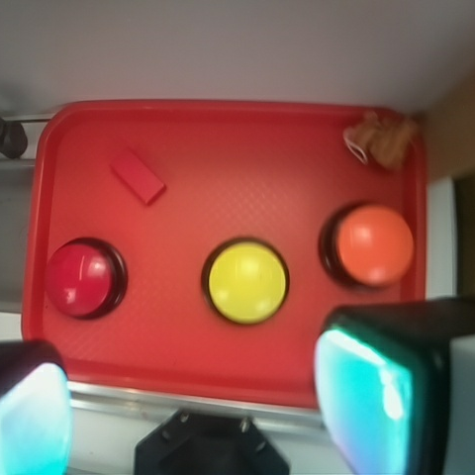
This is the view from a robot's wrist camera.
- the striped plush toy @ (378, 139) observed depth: 31.2 centimetres.
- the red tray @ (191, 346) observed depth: 33.2 centimetres.
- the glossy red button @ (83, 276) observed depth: 31.6 centimetres.
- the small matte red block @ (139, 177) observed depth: 33.9 centimetres.
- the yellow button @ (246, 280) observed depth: 30.3 centimetres.
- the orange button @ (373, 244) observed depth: 29.2 centimetres.
